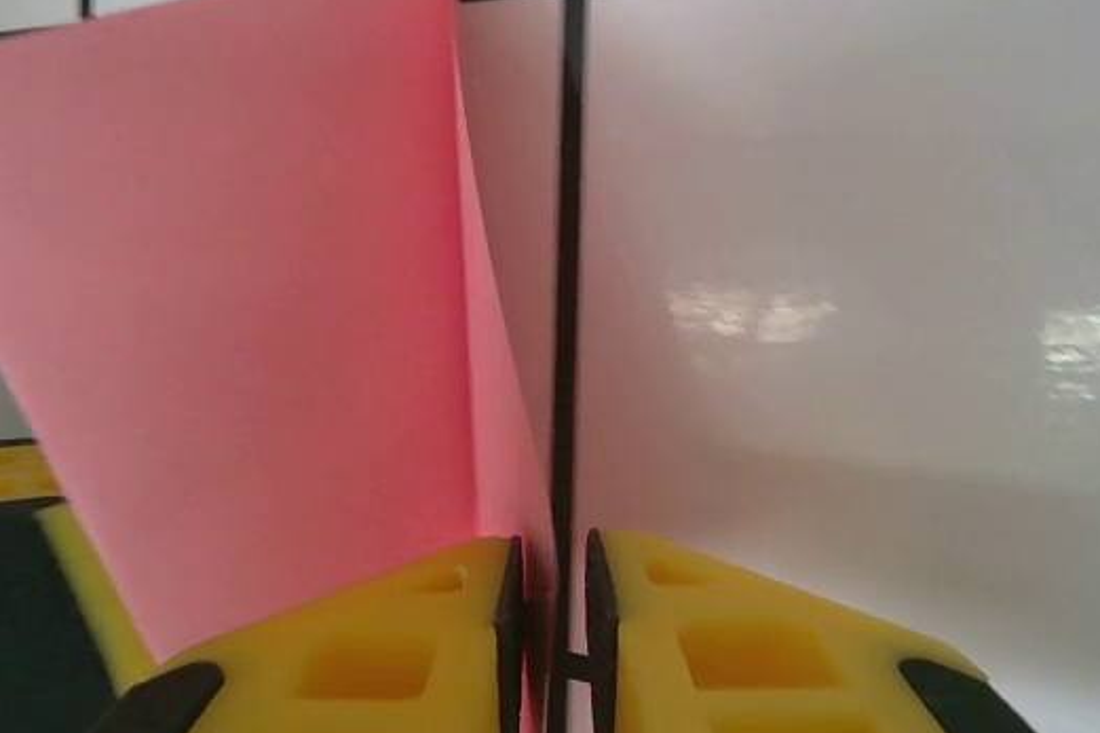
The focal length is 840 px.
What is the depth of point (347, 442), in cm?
11.6
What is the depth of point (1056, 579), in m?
0.10
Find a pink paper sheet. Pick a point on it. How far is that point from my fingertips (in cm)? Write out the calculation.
Where the fingertips would meet: pixel (556, 576), depth ≈ 9.3 cm
Pink paper sheet: pixel (203, 218), depth ≈ 10.6 cm
Forward = object depth - fingertip depth = 10.6 - 9.3 = 1.3 cm
Right of the fingertips ≈ -4.5 cm
Down from the fingertips ≈ -4.1 cm
Distance = sqrt(forward^2 + right^2 + down^2) = sqrt(1.3^2 + (-4.5)^2 + (-4.1)^2) = 6.2 cm
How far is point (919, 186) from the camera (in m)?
0.10
